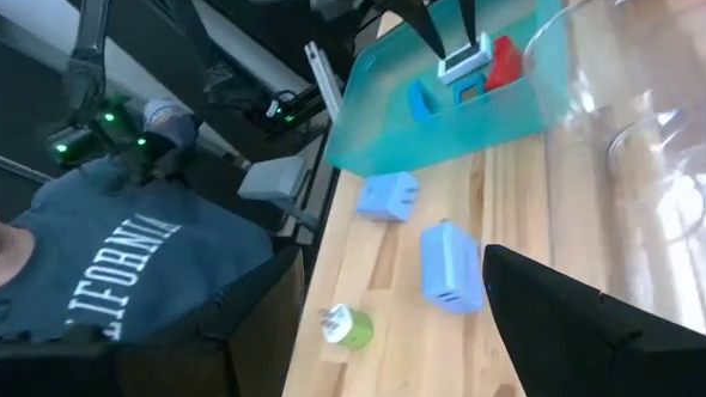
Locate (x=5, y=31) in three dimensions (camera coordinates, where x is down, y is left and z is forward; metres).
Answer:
(-1.224, 2.550, 2.889)

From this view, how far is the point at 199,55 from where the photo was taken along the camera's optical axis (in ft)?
2.184

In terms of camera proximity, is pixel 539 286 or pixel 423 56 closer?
pixel 539 286

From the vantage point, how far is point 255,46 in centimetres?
281.4

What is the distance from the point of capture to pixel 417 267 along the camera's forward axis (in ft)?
1.179

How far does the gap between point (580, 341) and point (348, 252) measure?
38.3 cm

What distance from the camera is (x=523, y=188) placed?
315 millimetres

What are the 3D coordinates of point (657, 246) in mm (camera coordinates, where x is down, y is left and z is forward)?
(29, -180, 222)

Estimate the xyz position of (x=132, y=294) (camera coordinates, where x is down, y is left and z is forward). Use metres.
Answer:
(0.120, 0.275, 0.490)

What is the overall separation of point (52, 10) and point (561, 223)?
12.428 feet

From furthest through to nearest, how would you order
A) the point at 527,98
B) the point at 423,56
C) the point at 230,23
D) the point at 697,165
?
the point at 230,23
the point at 423,56
the point at 527,98
the point at 697,165

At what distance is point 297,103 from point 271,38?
2185 millimetres

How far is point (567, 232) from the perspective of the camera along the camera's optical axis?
26.8 cm

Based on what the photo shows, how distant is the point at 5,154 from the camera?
1.867 metres

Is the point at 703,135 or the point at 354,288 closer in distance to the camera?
the point at 703,135

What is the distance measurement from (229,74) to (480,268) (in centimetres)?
59.3

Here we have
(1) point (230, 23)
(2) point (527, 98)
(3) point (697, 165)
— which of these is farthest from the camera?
(1) point (230, 23)

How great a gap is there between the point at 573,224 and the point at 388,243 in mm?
184

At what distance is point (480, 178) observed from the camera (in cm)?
35.6

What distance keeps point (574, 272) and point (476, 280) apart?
0.069m

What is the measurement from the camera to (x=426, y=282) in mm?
278

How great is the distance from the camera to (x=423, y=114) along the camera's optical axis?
0.425 metres

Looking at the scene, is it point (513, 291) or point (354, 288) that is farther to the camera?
point (354, 288)
